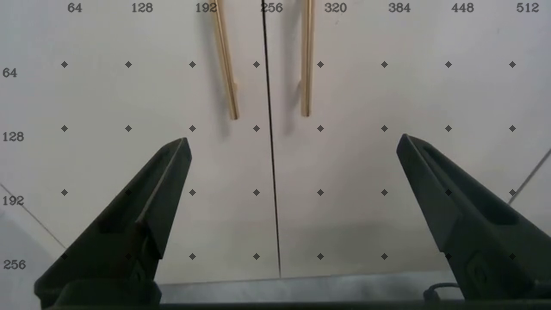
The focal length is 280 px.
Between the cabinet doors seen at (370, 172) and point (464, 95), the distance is 14.6 centimetres.
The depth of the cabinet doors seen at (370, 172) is 39.7 centimetres.
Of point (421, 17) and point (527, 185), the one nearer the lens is point (421, 17).
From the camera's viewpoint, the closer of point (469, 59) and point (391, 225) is point (469, 59).
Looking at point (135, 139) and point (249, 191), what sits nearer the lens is point (135, 139).
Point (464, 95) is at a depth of 31.8 centimetres.
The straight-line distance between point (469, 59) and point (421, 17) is 7.7 centimetres.
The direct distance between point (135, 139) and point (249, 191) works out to 16.6 centimetres.
